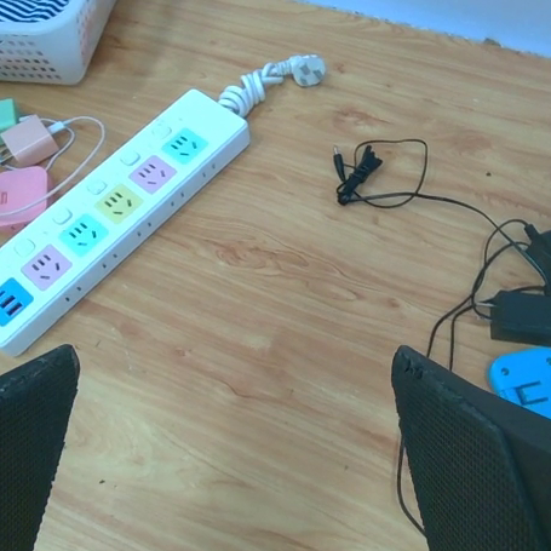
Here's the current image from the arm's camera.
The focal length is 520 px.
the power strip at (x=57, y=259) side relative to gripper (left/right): left
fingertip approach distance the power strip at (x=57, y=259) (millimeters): 224
